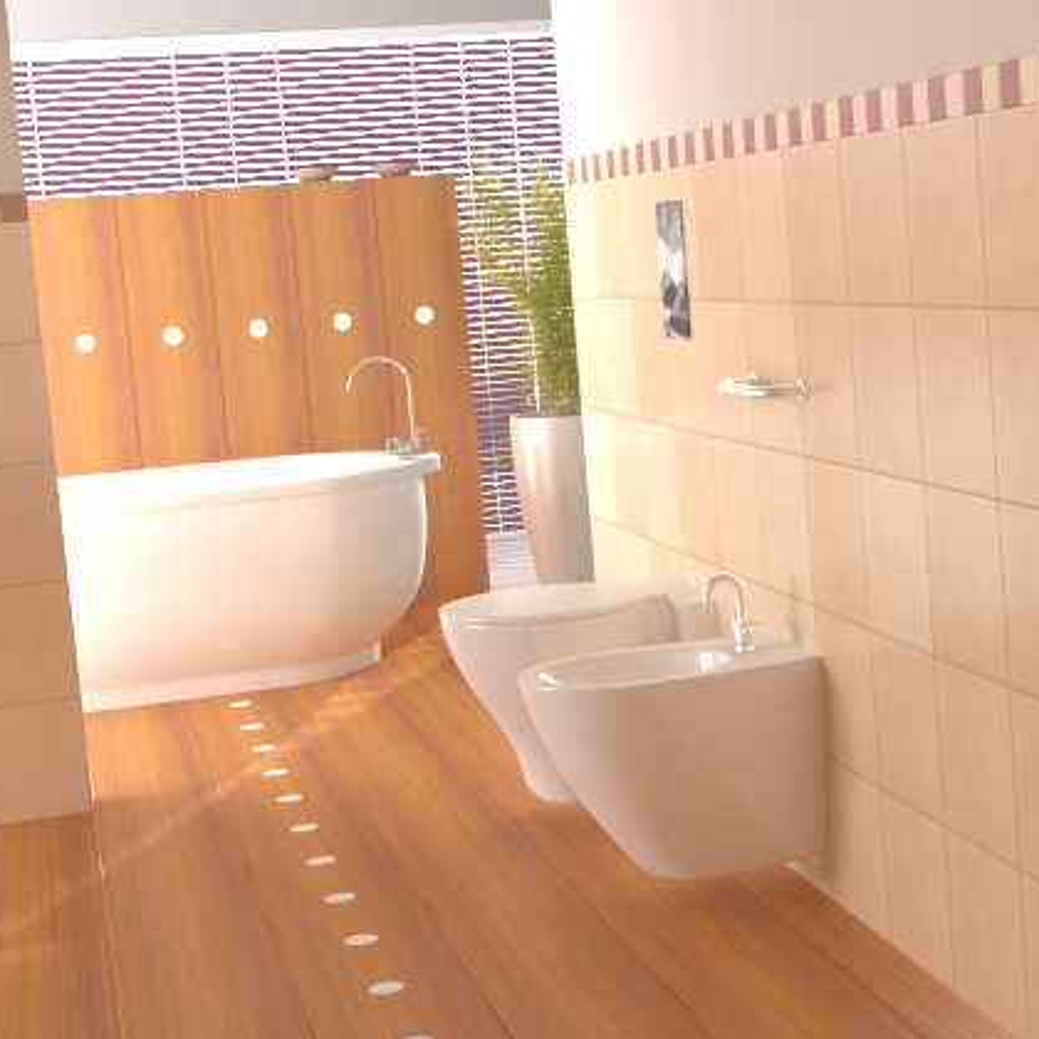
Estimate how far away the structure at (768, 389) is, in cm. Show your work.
Endpoints: (717, 386), (807, 389)
True size ≈ 16.0 cm
Size in pixels = √((807 − 717)² + (389 − 386)²) = 90 px
Focal length ≈ 2190 px
Distance from the camera = focal length × true size ÷ size in pixels = 2190 × 16.0 ÷ 90 = 389.3 cm
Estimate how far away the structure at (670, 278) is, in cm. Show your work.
Endpoints: (667, 201), (678, 338)
True size ≈ 28.0 cm
Size in pixels = √((678 − 667)² + (338 − 201)²) = 137 px
Distance from the camera = focal length × true size ÷ size in pixels = 2190 × 28.0 ÷ 137 = 447.6 cm
